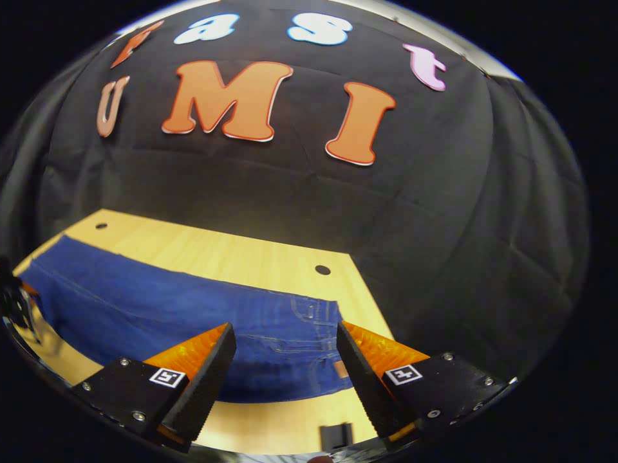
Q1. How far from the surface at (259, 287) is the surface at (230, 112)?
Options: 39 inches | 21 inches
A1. 21 inches

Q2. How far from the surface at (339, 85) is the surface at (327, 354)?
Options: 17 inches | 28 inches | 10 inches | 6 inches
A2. 28 inches

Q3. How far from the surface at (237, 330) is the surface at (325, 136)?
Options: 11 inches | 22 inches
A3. 22 inches

